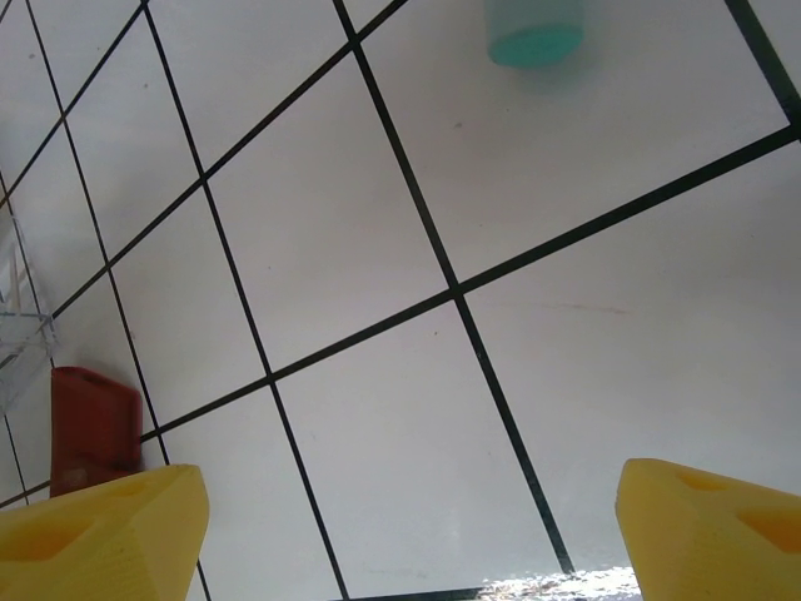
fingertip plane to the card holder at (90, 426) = 15.6cm
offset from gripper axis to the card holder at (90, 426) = 18.4cm left / 11.9cm down
